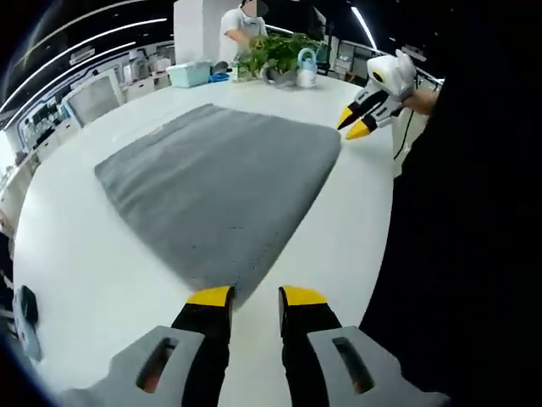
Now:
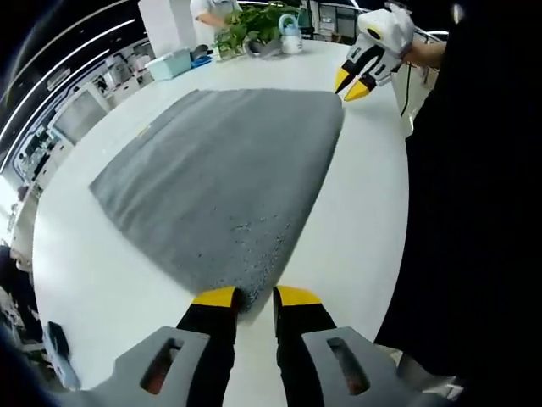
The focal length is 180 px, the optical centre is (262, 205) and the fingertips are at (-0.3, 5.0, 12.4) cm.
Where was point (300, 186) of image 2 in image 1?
[293, 204]
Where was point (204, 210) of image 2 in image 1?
[203, 210]
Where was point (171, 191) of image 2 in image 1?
[174, 188]
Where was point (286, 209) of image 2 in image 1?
[277, 220]
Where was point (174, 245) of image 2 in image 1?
[171, 235]
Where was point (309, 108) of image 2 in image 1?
[311, 141]
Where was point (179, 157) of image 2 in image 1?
[186, 161]
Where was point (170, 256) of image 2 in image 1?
[166, 244]
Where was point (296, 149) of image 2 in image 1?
[293, 173]
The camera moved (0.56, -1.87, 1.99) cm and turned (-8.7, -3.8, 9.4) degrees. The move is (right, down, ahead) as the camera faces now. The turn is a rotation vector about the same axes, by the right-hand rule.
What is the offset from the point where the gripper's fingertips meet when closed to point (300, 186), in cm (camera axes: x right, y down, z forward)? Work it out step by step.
Match in image 1: (293, 204)
Lens distortion: small
Corrected for the turn = (293, 204) rotated by (8.7, 3.8, -9.4) degrees = (303, 170)
Parallax in y = 170 - 186 = -16 px
Pixels from centre = 170 - 205 = -35 px
Depth = (focal length * move down - pixels from centre * move ahead) / parallax = (180 * (-1.87) - (-35) * 1.99) / (-16) = (-336.6 - (-69.65)) / (-16) = -266.95 / (-16) = 16.7 cm
Right of the camera = (x - centre x) * depth / focal length = (300 - 262) * 16.7 / 180 = 3.5 cm
Down from the camera = (y - centre y) * depth / focal length = (186 - 205) * 16.7 / 180 = -1.8 cm
From the fingertips = (right, down, depth) - fingertips = (3.5, -1.8, 16.7) - (-0.3, 5.0, 12.4) = (3.8, -6.8, 4.3) cm
Between the fingers? no
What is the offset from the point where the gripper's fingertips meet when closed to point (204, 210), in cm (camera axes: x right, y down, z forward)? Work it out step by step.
Match in image 1: (203, 210)
Lens distortion: small
Corrected for the turn = (203, 210) rotated by (8.7, 3.8, -9.4) degrees = (215, 191)
Parallax in y = 191 - 210 = -19 px
Pixels from centre = 191 - 205 = -14 px
Depth = (focal length * move down - pixels from centre * move ahead) / parallax = (180 * (-1.87) - (-14) * 1.99) / (-19) = (-336.6 - (-27.86)) / (-19) = -308.74 / (-19) = 16.2 cm
Right of the camera: about -5.4 cm
Down from the camera: about 0.5 cm
From the fingertips = (right, down, depth) - fingertips = (-5.4, 0.5, 16.2) - (-0.3, 5.0, 12.4) = (-5.1, -4.5, 3.8) cm
Between the fingers? no
